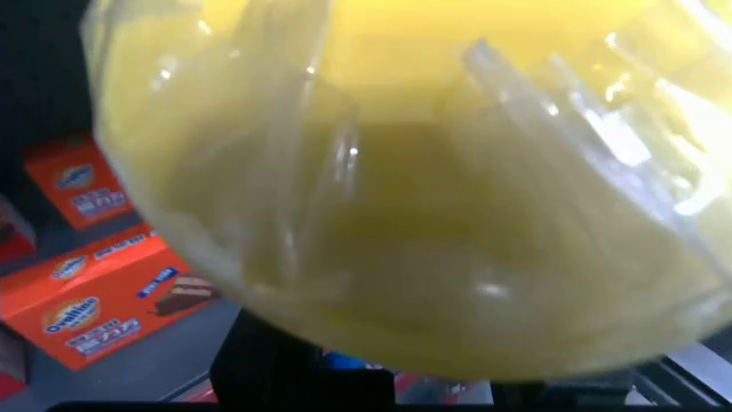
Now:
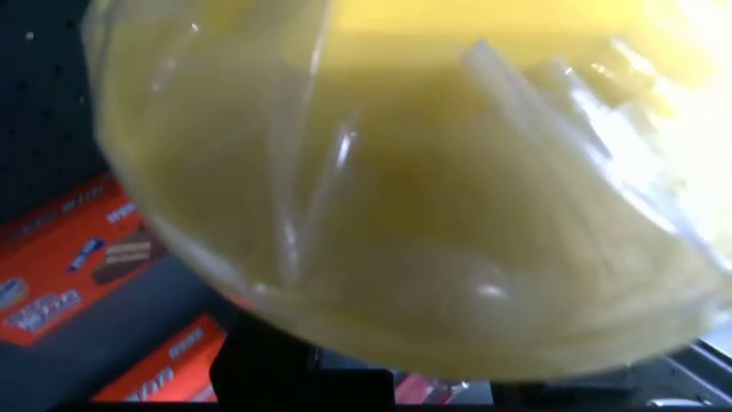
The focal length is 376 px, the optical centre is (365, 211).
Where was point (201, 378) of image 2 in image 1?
hidden
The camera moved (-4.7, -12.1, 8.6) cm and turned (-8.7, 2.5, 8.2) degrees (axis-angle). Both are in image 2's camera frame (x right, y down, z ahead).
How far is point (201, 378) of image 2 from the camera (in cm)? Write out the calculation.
Same point in image 1: hidden, so can't triangulate
Estimated depth ≈ 23.4 cm
